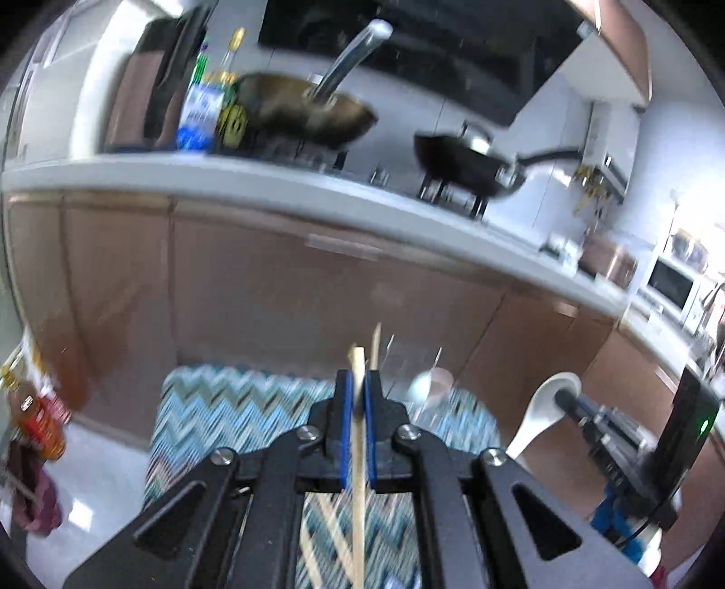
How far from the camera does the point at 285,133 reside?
0.492m

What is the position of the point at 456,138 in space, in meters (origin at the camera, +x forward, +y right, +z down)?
(0.509, 0.217, -0.368)

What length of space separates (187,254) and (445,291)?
1.334 feet

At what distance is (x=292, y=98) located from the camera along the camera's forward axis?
1.272ft

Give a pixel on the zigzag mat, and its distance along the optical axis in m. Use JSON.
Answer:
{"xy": [218, 408], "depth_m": 0.378}

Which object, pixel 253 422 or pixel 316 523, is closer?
pixel 316 523

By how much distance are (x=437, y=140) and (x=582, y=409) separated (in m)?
0.601

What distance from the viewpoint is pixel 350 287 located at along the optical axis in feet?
1.358

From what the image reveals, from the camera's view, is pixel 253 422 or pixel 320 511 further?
pixel 253 422

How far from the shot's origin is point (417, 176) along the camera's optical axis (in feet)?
2.899

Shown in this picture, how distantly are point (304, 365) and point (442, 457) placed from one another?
438 mm

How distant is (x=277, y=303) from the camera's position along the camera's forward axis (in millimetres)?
409

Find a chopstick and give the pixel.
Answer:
(359, 435)

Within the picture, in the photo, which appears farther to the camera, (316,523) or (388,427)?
(316,523)

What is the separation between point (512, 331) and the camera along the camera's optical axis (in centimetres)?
52.9

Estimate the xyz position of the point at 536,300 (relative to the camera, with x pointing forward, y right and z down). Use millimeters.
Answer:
(494, 368, -10)

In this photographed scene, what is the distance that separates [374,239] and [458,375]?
367 mm

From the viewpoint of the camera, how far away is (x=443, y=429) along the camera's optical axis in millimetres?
464

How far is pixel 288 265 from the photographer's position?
0.380 meters
